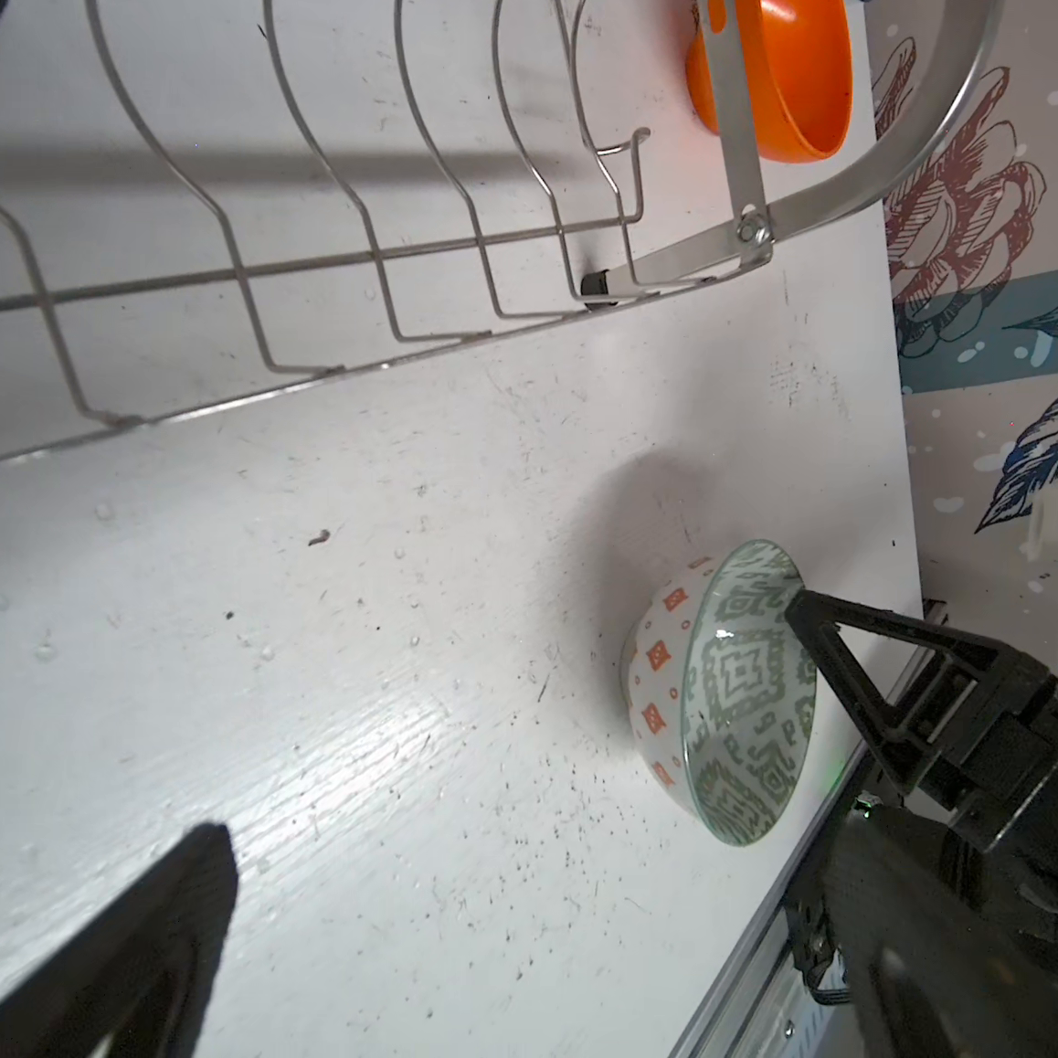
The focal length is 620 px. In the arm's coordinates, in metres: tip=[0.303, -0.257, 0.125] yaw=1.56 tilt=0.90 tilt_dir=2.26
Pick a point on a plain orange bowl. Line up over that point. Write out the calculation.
Plain orange bowl: pixel (802, 43)
Going straight down, the gripper lands at: (248, 710)
Error right in the picture ≈ 0.269 m
Error up in the picture ≈ 0.298 m
Picture right, in the arm's axes = (cos(yaw), sin(yaw)) = (cos(1.56), sin(1.56)) = (0.011, 1.000)
Picture up, in the arm's axes = (-sin(yaw), cos(yaw)) = (-1.000, 0.011)
Move = error right × picture right + error up × picture up = 0.269 × (0.011, 1.000) + 0.298 × (-1.000, 0.011) = (-0.295, 0.272) m
Target = tip + move = (0.303, -0.257) + (-0.295, 0.272) = (0.008, 0.015) m
Distance to move = √((-0.295)² + 0.272²) = 0.401 m
Lined up to begin with (within 0.02 m)? 0.401 ≥ 0.02, so no
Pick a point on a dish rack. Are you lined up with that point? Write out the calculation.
Dish rack: pixel (541, 290)
Going straight down, the gripper lands at: (248, 710)
Error right in the picture ≈ 0.111 m
Error up in the picture ≈ 0.139 m
Picture right, in the arm's axes = (cos(yaw), sin(yaw)) = (cos(1.56), sin(1.56)) = (0.011, 1.000)
Picture up, in the arm's axes = (-sin(yaw), cos(yaw)) = (-1.000, 0.011)
Move = error right × picture right + error up × picture up = 0.111 × (0.011, 1.000) + 0.139 × (-1.000, 0.011) = (-0.138, 0.113) m
Target = tip + move = (0.303, -0.257) + (-0.138, 0.113) = (0.165, -0.144) m
Distance to move = √((-0.138)² + 0.113²) = 0.178 m
Lined up (within 0.02 m)? 0.178 ≥ 0.02, so no
